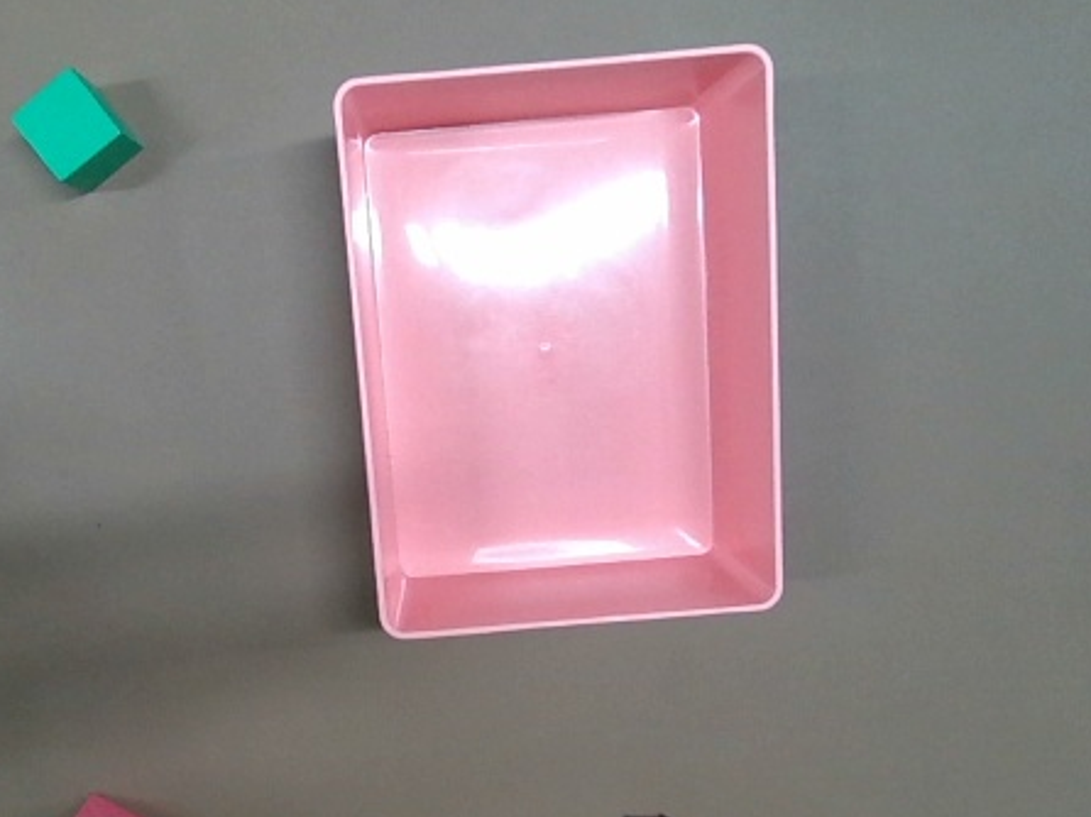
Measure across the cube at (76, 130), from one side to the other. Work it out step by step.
True size ≈ 5.4 cm
Edges: (41, 160), (109, 104)
Size in pixels = √((109 − 41)² + (160 − 104)²) = 88 px
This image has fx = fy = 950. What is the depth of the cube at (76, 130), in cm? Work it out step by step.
Distance from the camera = focal length × true size ÷ size in pixels = 950 × 5.4 ÷ 88 = 58.3 cm
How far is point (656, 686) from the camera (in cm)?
67.8
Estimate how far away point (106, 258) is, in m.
0.628
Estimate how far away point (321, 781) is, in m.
0.695
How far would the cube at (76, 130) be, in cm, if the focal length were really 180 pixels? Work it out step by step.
Distance from the camera = focal length × true size ÷ size in pixels = 180 × 5.4 ÷ 88 = 11.0 cm
